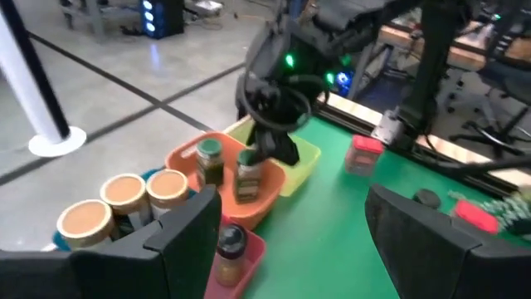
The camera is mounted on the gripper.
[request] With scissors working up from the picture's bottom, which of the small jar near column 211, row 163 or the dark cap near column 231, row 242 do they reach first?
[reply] The dark cap
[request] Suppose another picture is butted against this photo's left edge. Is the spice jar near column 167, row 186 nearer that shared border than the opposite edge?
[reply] Yes
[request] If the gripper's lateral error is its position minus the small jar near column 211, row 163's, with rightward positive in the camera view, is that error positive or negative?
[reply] Positive
